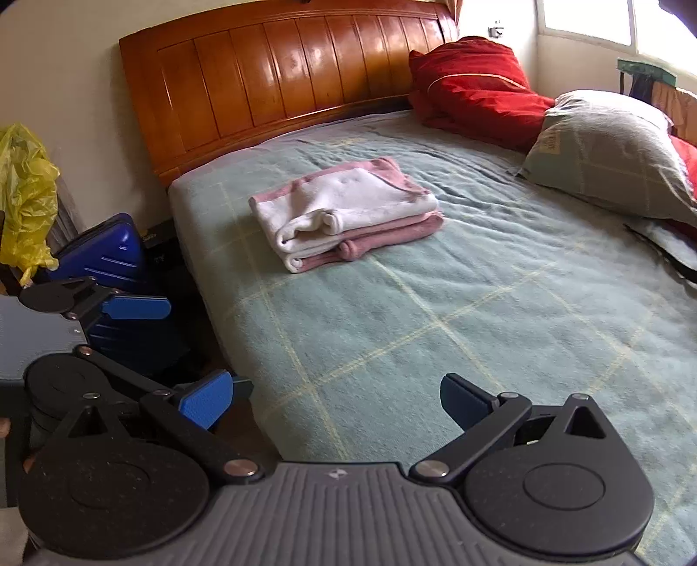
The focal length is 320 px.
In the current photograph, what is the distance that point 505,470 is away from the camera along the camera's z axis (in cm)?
5.2

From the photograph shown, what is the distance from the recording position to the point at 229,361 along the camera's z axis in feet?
1.178

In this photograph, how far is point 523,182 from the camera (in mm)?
572

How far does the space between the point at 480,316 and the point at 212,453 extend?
318 millimetres

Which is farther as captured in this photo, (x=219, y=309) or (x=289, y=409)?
(x=219, y=309)

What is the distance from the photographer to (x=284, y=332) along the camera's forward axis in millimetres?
346

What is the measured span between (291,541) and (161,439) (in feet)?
0.177

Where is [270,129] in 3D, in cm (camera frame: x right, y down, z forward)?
(-23.3, -59.4, 101.1)

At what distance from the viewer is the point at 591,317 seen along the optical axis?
0.959 ft

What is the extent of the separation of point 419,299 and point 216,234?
0.378 meters

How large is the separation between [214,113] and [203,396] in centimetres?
107.7

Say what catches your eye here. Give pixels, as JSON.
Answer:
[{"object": "grey pillow", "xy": [610, 153]}]

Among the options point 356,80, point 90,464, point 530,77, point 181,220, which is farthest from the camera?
point 530,77

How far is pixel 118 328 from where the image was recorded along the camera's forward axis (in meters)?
0.761

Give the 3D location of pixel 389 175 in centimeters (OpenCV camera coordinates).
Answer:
(9.1, -21.5, 53.2)

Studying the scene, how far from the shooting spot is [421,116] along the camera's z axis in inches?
37.77

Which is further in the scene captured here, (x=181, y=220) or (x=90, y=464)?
(x=181, y=220)

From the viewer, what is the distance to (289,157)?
80.0cm
